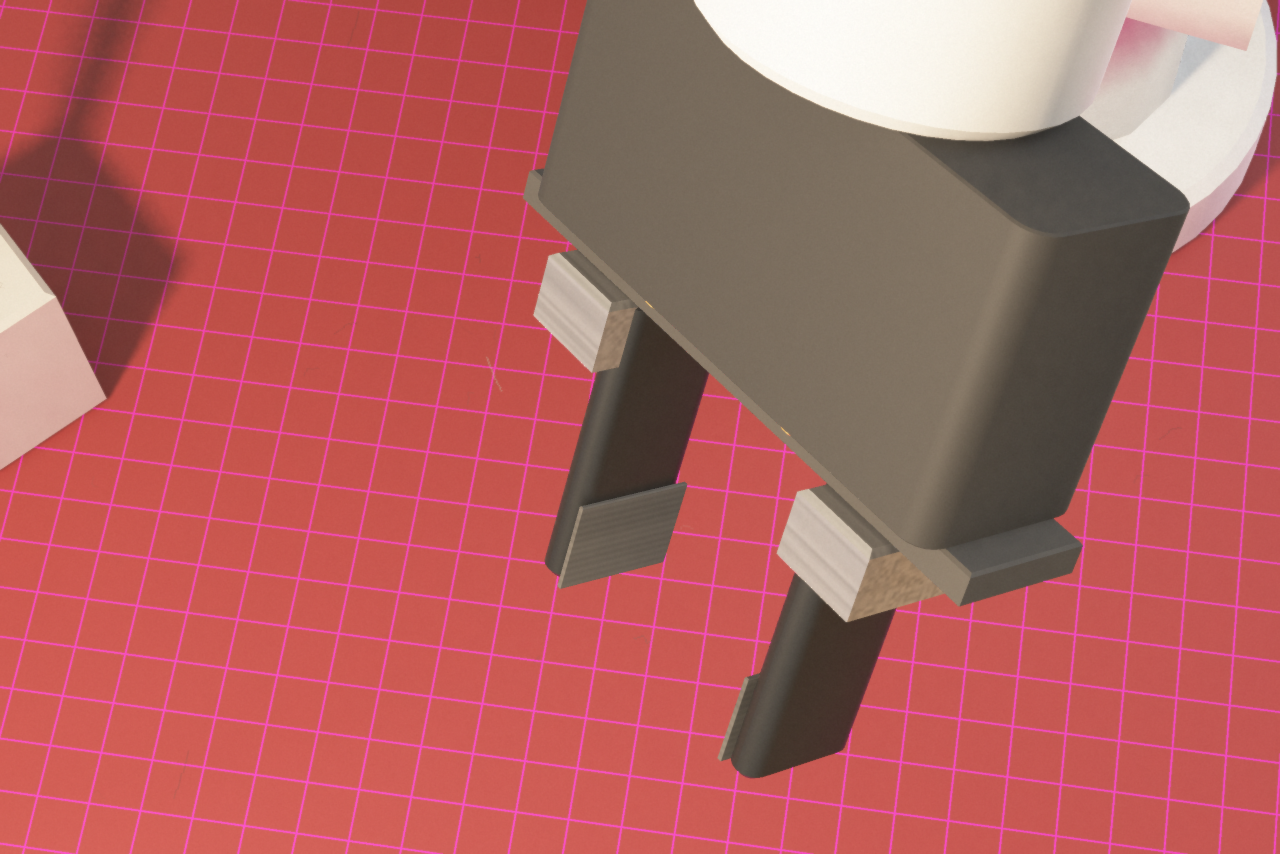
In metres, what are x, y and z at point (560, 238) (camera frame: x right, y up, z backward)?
(-0.025, 0.059, -0.848)

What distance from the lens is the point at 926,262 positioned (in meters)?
0.36

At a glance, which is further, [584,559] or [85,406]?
[85,406]

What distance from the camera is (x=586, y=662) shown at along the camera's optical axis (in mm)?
791

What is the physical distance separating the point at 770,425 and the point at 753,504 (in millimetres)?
410

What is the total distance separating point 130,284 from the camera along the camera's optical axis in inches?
33.31

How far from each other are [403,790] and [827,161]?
0.44 metres

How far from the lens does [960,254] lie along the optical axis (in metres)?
0.36

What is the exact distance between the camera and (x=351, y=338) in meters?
0.84

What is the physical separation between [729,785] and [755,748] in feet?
1.18

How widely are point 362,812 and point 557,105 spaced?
237 millimetres

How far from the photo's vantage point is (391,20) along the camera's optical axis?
88.3cm

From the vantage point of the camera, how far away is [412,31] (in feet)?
2.89

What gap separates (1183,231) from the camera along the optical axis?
0.83m

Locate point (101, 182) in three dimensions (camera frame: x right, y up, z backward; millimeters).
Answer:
(-170, 77, -861)

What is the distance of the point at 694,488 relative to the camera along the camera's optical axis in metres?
0.81

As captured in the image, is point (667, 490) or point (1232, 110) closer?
point (667, 490)

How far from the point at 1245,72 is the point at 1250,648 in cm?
17.5

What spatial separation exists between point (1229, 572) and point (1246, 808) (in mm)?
71

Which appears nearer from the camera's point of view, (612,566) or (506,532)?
(612,566)

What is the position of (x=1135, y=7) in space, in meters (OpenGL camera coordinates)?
(0.130, 0.110, -0.715)
